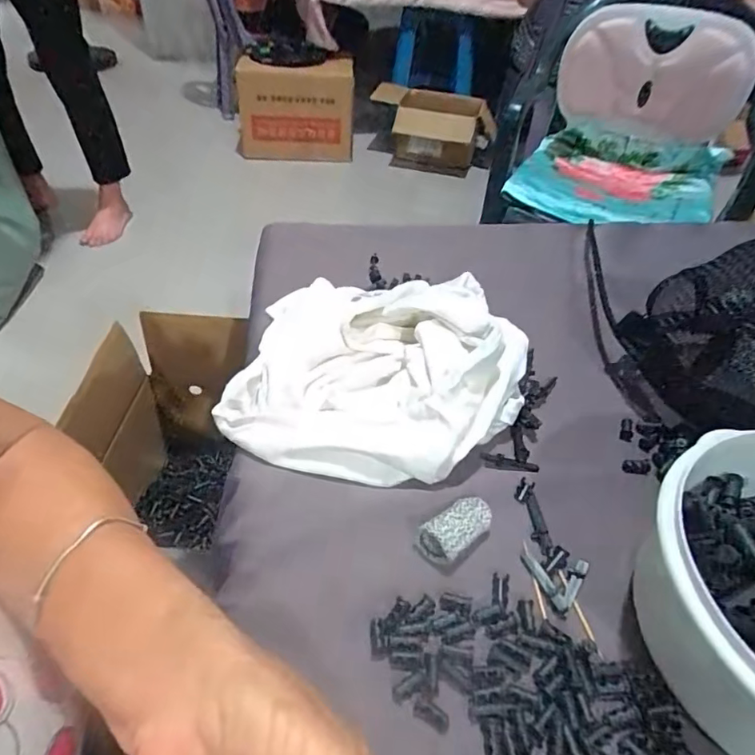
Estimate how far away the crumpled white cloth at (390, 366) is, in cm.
37.7
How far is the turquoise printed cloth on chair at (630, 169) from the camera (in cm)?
99.8
